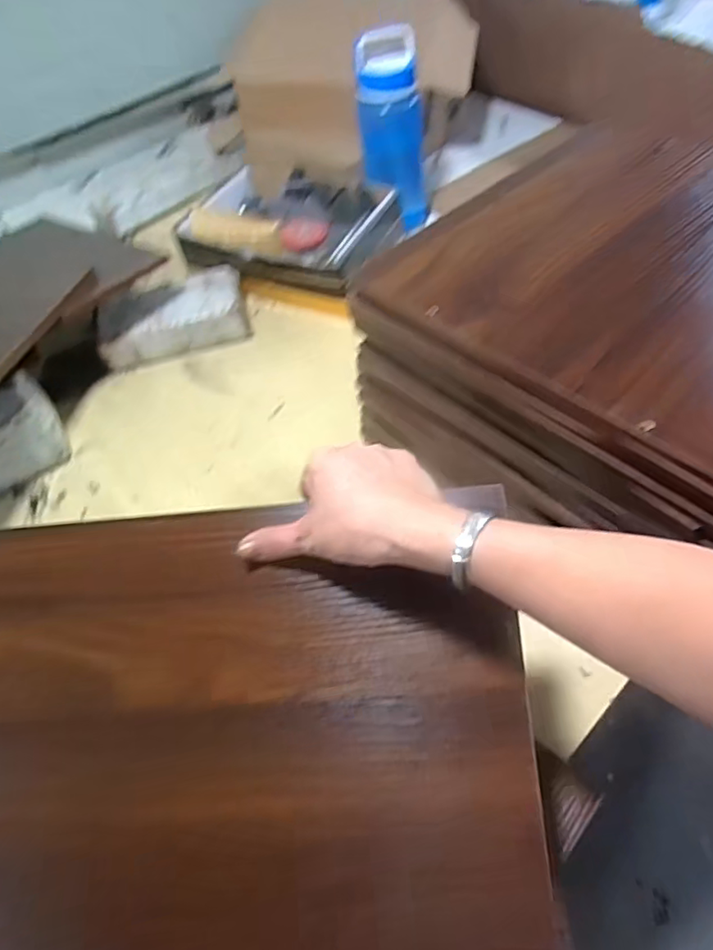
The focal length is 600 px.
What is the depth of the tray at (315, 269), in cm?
92.9
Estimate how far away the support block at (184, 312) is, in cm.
85.5
